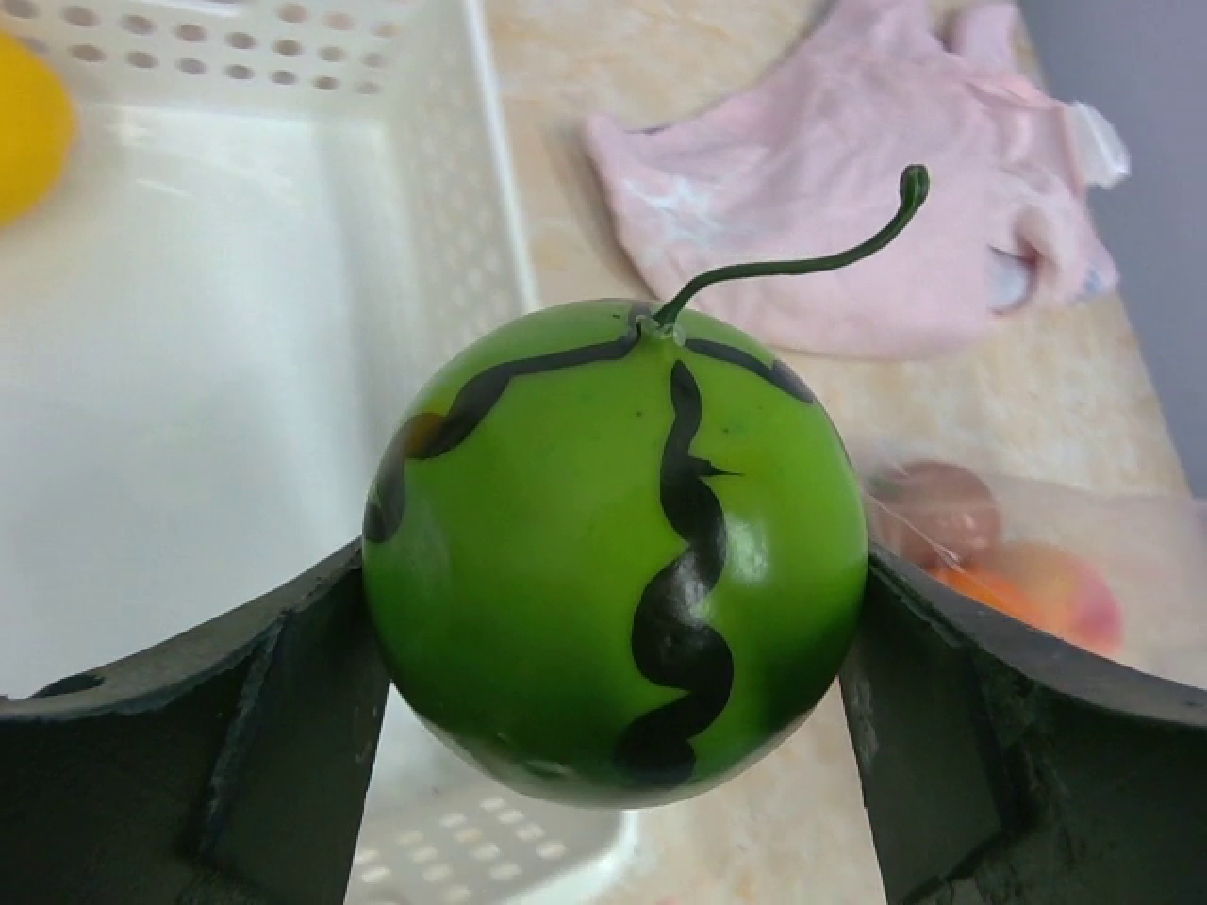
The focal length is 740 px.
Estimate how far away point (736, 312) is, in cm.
35.5
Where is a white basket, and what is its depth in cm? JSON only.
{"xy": [278, 230], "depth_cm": 27.3}
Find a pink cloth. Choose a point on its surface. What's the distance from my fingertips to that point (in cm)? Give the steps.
Where the fingertips would meet: at (617, 548), depth ≈ 14.9 cm
Pink cloth: at (789, 168), depth ≈ 36.1 cm
Ahead = object depth − fingertip depth = 36.1 − 14.9 = 21.2 cm
Right of the fingertips ≈ 8.6 cm
Down from the fingertips ≈ -16.0 cm
Straight-line distance = √(ahead² + right² + down²) = √(21.2² + 8.6² + (-16.0)²) = 27.9 cm
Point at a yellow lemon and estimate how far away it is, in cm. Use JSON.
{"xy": [34, 104], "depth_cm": 20.6}
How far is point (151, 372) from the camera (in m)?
0.24
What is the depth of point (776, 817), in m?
0.34
